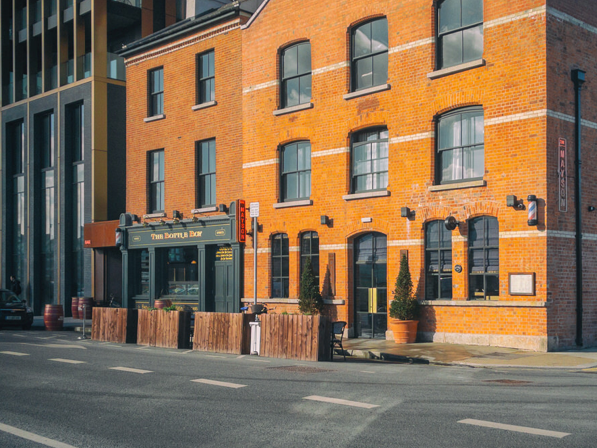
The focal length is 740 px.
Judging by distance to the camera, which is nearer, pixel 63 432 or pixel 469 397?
pixel 63 432

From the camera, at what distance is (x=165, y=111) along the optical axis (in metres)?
29.0

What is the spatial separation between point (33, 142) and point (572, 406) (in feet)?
114

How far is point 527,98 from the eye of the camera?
17324 millimetres

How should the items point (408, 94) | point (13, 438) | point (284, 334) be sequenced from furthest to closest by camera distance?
point (408, 94) > point (284, 334) > point (13, 438)

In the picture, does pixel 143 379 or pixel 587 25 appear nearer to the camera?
pixel 143 379

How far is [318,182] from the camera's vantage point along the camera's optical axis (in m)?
22.5

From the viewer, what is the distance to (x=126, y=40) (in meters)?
36.7

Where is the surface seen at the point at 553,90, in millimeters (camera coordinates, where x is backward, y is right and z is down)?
(-17173, 6088, -3195)

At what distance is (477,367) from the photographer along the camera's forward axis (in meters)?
14.6

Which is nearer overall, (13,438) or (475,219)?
(13,438)

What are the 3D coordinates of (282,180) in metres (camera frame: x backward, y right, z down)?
(-24.14, -0.48, -1.42)

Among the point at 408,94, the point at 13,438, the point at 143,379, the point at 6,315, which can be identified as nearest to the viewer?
the point at 13,438

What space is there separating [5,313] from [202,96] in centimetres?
1057

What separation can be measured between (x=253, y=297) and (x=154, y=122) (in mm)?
9085

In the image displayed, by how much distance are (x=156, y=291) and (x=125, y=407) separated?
65.3ft

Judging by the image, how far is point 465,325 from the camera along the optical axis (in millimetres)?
18230

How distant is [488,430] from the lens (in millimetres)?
7832

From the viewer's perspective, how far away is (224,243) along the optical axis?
25.9m

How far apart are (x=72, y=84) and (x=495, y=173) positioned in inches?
960

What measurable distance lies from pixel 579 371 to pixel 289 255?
37.6 ft

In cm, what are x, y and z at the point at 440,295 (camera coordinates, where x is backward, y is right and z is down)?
(-1907, 372, 188)

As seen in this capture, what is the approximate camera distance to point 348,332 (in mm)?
21539
